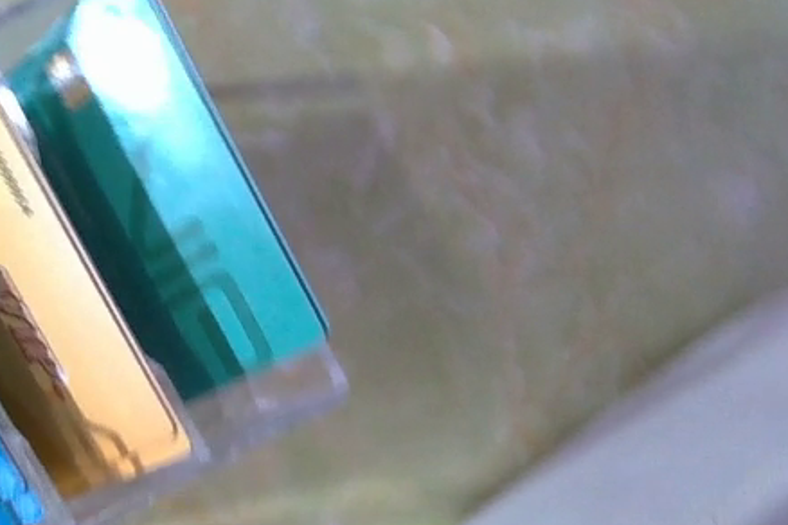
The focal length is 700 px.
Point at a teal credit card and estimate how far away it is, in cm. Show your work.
Position in the image: (146, 171)
Endpoints: (66, 19), (251, 373)
Span in the image = √((251 - 66)² + (373 - 19)²) = 399 px
True span ≈ 8.4 cm
Distance from the camera = focal length × true span / span in the image = 700 × 8.4 / 399 = 14.7 cm
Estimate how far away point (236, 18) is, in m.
0.208
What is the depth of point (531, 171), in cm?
22.9
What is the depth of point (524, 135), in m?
0.228
